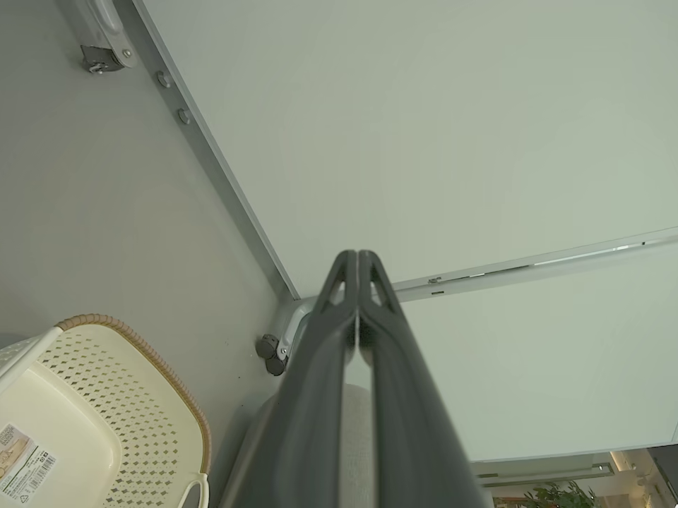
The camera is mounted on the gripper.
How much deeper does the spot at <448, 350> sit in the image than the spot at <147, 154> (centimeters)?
40.0 cm
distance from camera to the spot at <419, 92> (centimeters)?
67.8 cm
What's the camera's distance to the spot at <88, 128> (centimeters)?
58.1 cm
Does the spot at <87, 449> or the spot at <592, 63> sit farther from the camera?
the spot at <592, 63>
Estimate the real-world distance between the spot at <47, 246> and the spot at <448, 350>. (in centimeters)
102.7 cm
